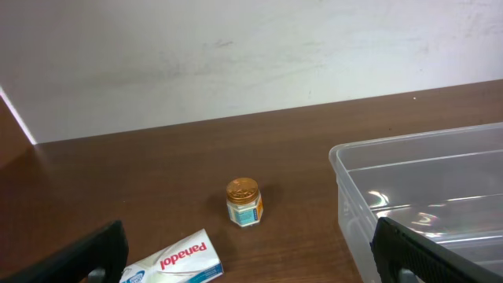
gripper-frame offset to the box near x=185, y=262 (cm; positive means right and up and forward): (-6.6, -15.2, 10.8)
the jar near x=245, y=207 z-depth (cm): 30.8
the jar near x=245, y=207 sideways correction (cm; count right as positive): -0.7
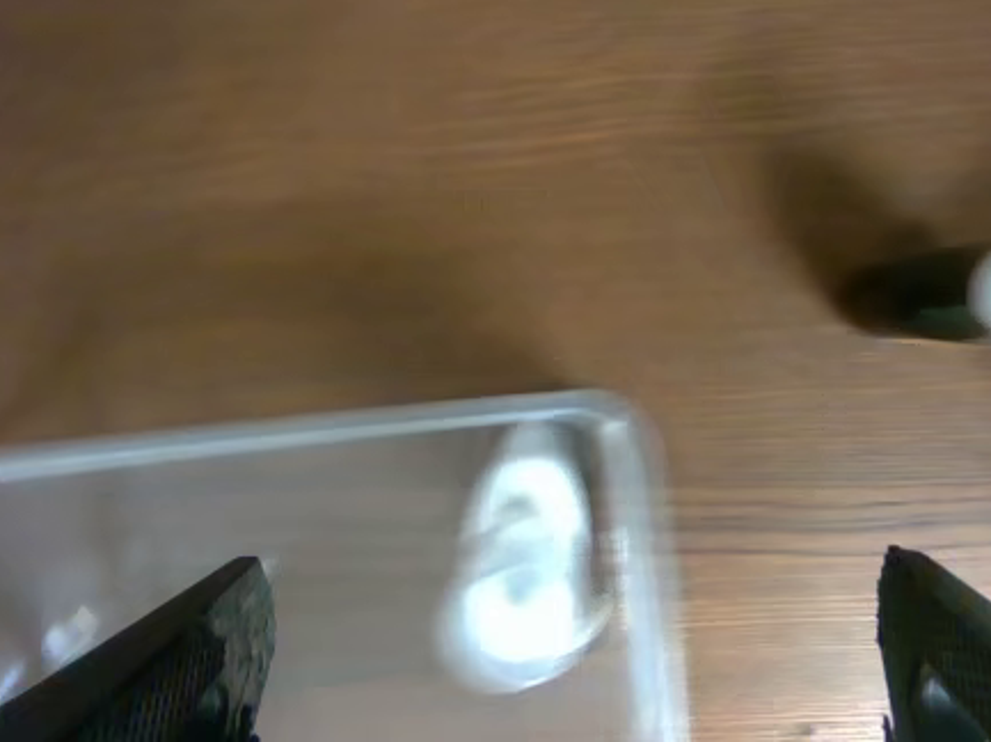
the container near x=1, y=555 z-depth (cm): 32.2
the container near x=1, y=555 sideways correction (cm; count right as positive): -24.0
